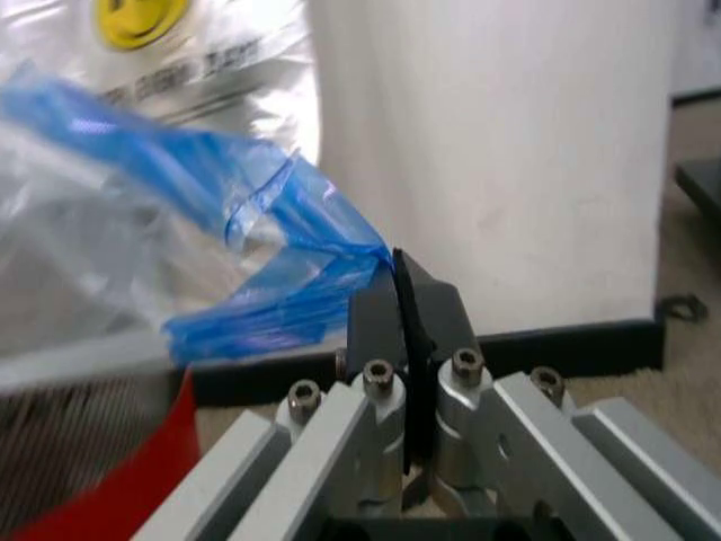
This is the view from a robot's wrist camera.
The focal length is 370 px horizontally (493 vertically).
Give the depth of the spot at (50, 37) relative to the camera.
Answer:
~37.5 centimeters
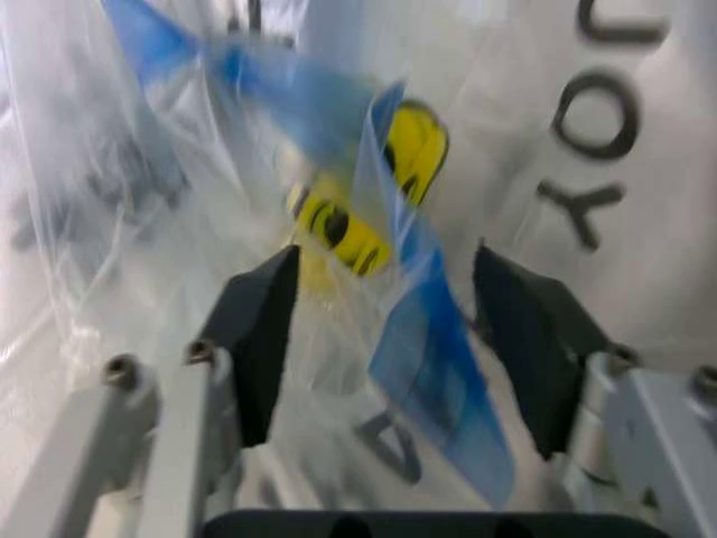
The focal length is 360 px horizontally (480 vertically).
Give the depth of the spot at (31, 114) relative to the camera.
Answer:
~13.9 centimeters
